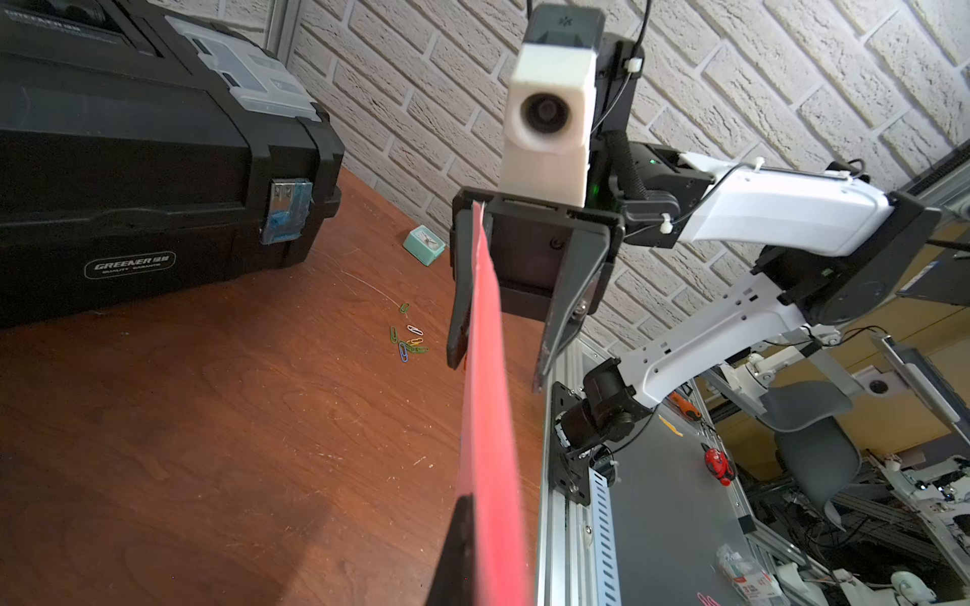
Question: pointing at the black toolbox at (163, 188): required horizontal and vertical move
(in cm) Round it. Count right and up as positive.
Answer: -24, 5

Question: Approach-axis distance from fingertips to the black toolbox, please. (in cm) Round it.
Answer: 22

